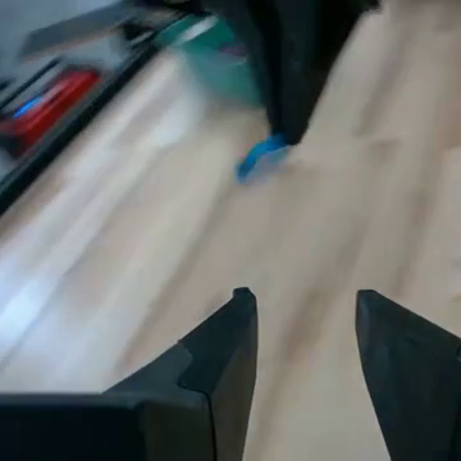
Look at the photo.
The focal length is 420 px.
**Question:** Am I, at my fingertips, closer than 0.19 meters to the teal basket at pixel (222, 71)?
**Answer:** nope

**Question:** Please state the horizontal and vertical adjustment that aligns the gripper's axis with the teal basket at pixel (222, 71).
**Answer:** left: 0.060 meters / up: 0.068 meters

